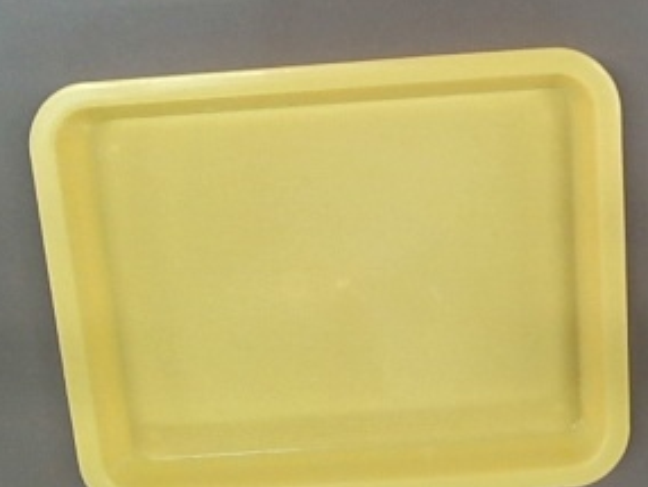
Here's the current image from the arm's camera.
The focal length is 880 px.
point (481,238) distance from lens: 0.521 meters
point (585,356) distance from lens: 0.524 meters
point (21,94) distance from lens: 0.534 meters
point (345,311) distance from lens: 0.540 meters
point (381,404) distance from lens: 0.551 meters
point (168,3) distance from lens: 0.512 meters
